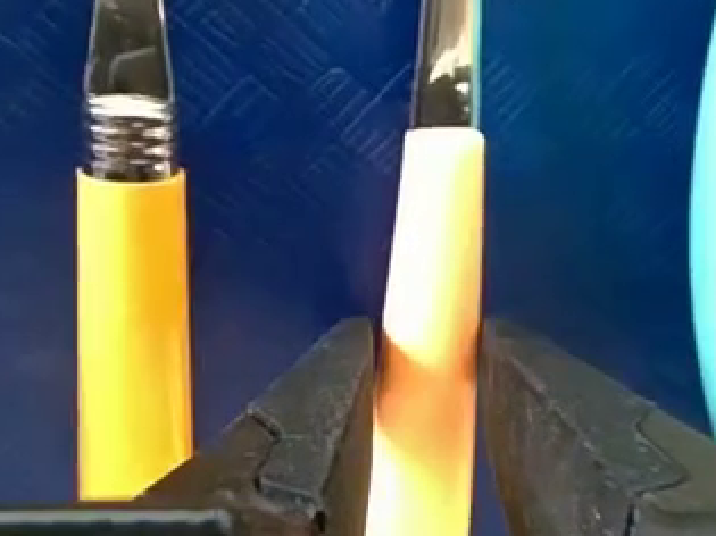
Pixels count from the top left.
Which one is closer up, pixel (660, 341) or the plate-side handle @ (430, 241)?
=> the plate-side handle @ (430, 241)
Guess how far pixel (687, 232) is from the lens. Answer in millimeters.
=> 121 millimeters
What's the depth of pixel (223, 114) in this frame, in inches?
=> 3.9 inches
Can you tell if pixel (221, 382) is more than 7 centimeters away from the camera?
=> yes
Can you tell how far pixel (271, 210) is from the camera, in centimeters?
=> 10.7 centimeters
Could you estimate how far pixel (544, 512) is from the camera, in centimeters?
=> 8.1 centimeters
